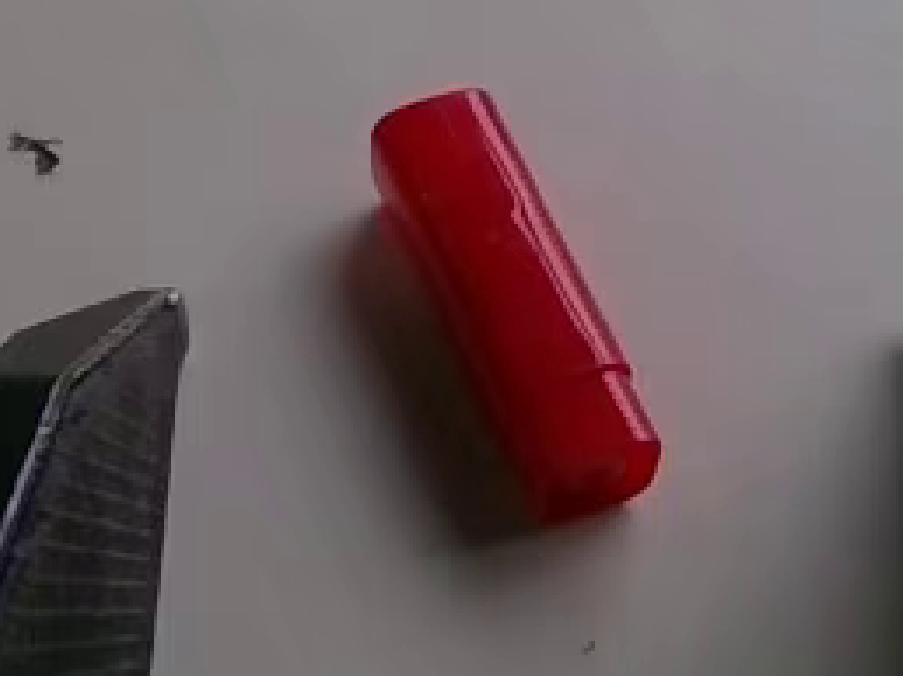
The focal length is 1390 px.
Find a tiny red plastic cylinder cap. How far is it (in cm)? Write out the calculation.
Position in the image: (512, 302)
Edge pixels: (414, 104), (614, 505)
Apparent size = √((614 − 414)² + (505 − 104)²) = 448 px
Physical size ≈ 3.3 cm
Distance from the camera = focal length × physical size / apparent size = 1390 × 3.3 / 448 = 10.2 cm
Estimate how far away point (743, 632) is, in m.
0.094
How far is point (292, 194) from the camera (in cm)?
11.5
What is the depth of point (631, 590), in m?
0.096
